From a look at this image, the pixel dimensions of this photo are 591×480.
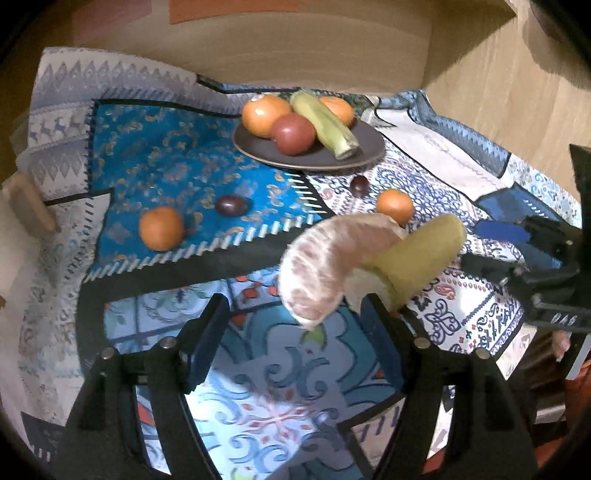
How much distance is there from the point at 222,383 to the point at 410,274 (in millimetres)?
121

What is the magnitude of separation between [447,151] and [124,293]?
470mm

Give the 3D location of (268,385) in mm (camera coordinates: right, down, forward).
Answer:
(-14, 77, 101)

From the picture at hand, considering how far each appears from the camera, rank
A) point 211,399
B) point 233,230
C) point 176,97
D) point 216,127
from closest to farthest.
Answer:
point 211,399, point 233,230, point 176,97, point 216,127

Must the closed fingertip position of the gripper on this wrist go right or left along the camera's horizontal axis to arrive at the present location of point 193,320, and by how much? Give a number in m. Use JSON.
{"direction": "left", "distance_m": 0.042}

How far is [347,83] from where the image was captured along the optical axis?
1.204 ft

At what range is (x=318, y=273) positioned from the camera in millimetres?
134

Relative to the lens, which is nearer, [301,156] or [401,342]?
[401,342]

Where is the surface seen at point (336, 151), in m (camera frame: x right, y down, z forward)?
(0.043, -0.092, 0.226)

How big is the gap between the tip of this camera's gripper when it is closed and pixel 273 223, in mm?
76

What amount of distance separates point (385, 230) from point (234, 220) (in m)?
0.12

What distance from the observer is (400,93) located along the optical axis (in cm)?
39.5

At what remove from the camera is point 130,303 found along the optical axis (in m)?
0.12

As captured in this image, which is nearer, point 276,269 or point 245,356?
point 245,356

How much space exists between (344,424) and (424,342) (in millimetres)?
67

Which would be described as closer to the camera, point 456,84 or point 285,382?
point 285,382

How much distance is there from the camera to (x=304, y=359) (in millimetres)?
111

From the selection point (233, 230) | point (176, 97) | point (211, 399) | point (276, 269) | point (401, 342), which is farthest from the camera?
point (176, 97)

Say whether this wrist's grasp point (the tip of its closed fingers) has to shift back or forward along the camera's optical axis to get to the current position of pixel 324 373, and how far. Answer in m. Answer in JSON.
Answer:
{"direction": "back", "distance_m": 0.024}

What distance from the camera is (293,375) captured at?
0.10 m

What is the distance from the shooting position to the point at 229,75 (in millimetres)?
295

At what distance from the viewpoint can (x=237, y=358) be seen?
0.356ft

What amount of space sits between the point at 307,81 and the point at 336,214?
30.7 centimetres

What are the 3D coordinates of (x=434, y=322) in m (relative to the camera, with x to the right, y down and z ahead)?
(0.092, 0.055, 0.122)

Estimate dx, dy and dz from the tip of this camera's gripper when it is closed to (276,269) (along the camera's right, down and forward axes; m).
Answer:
(-0.013, -0.013, 0.025)

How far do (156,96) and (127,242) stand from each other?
17.3 centimetres

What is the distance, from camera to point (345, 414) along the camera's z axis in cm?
9.2
